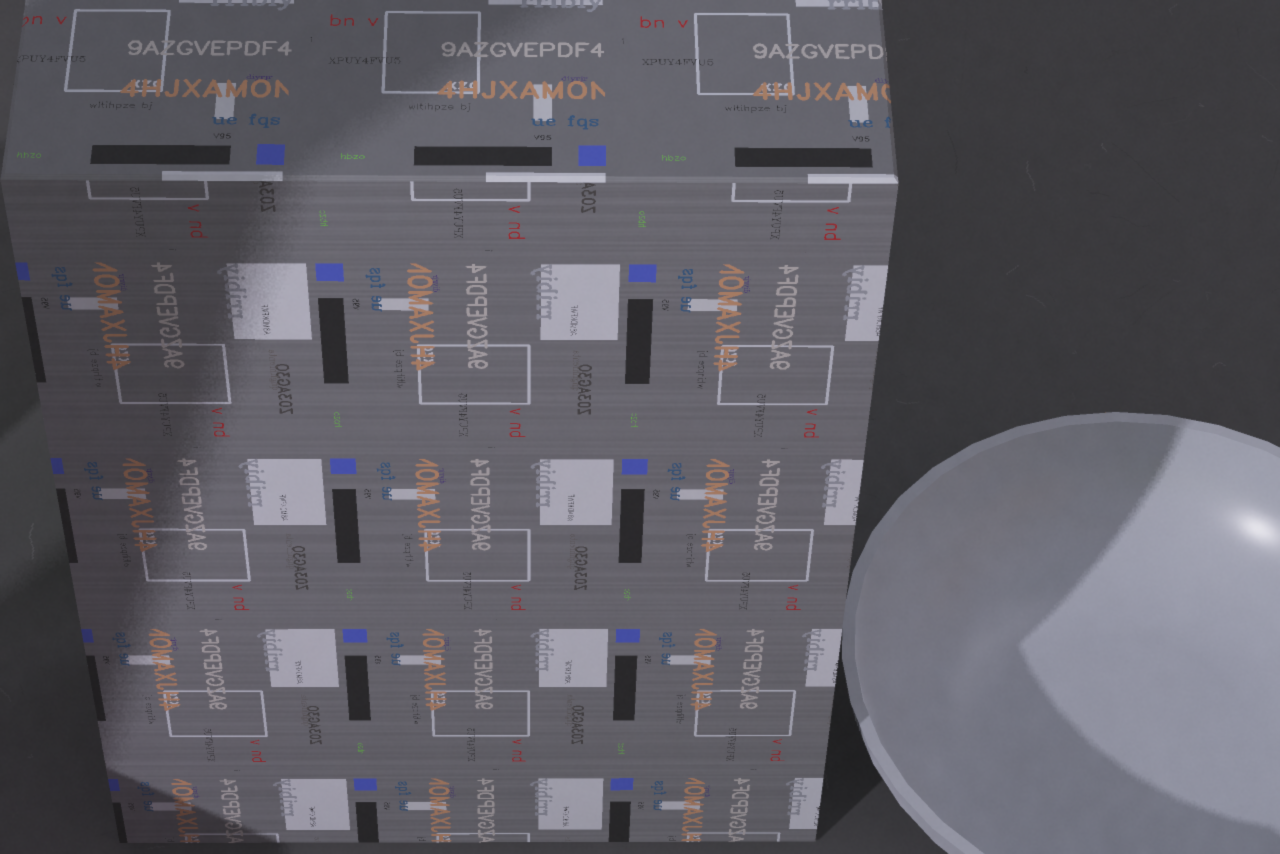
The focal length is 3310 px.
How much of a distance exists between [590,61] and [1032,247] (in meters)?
0.30

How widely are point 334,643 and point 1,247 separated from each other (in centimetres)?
22.7

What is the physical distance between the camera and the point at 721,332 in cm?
63.4

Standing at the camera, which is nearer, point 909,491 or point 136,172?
point 136,172

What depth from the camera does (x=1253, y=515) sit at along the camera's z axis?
81.5 centimetres

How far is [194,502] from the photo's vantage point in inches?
26.45

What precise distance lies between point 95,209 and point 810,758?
0.757 feet

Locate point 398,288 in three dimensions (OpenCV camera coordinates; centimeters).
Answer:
(-4.5, -2.6, 62.2)

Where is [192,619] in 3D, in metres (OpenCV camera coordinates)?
(-0.095, 0.041, 0.703)

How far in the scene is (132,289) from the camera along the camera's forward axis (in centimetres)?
62.1

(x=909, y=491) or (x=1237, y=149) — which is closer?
(x=909, y=491)

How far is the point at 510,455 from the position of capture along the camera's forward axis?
0.66 meters

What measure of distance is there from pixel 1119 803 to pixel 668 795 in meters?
0.11

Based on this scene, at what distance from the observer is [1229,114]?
93.2 centimetres

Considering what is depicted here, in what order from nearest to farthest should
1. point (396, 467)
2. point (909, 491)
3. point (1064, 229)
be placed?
point (396, 467) → point (909, 491) → point (1064, 229)

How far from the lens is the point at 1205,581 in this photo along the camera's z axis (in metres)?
0.82

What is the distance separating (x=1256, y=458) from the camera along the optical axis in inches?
31.87

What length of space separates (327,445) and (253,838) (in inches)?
5.84

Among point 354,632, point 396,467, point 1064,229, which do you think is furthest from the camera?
point 1064,229

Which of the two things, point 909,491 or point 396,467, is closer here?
point 396,467

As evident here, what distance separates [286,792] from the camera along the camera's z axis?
75.6 cm

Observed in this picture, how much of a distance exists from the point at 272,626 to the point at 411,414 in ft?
0.26

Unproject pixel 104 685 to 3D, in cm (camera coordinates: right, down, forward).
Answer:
(-11.7, 5.6, 72.2)
